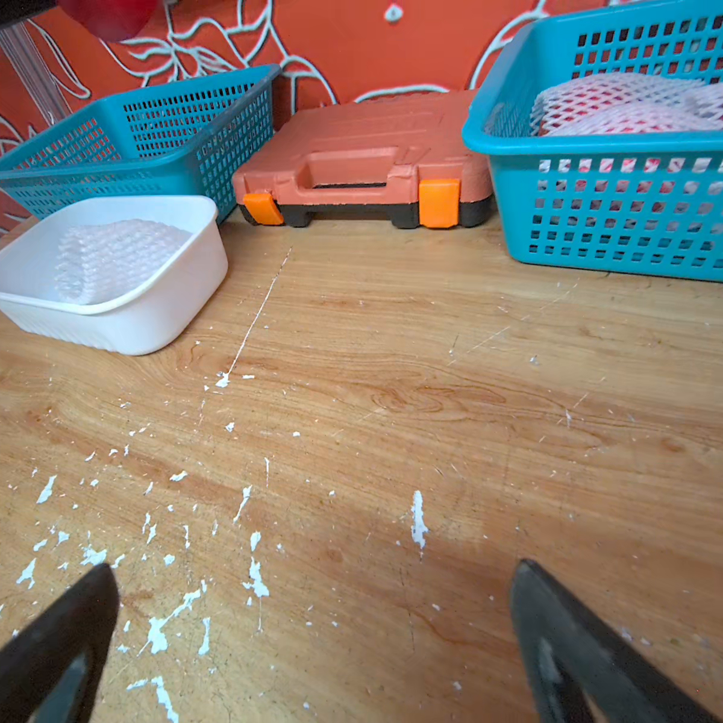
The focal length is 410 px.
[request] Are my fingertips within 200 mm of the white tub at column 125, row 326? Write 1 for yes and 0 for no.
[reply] 0
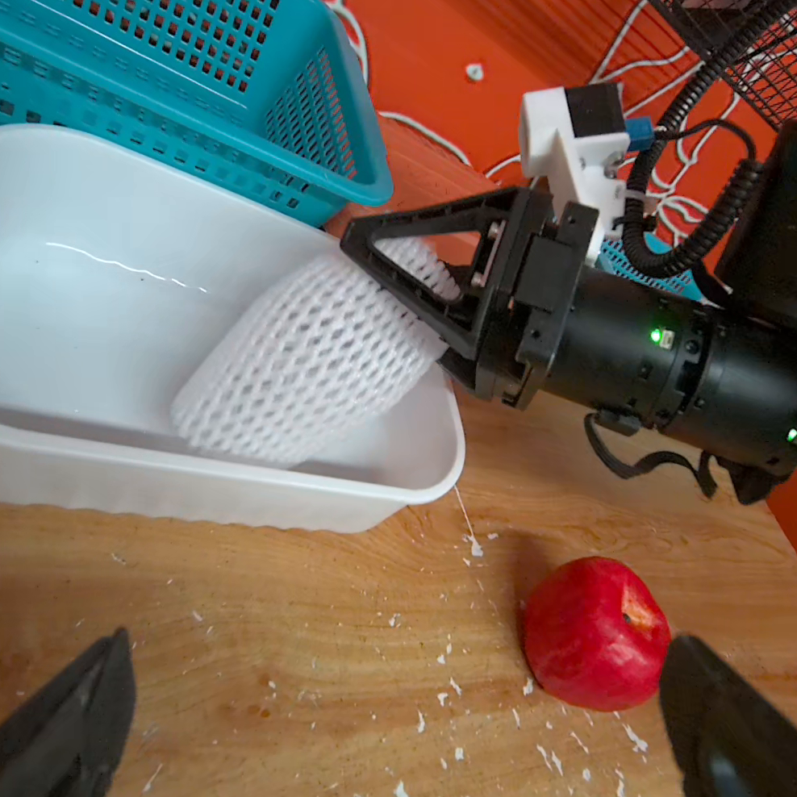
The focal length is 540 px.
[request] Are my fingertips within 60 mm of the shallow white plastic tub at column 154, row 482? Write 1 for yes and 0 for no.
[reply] 0
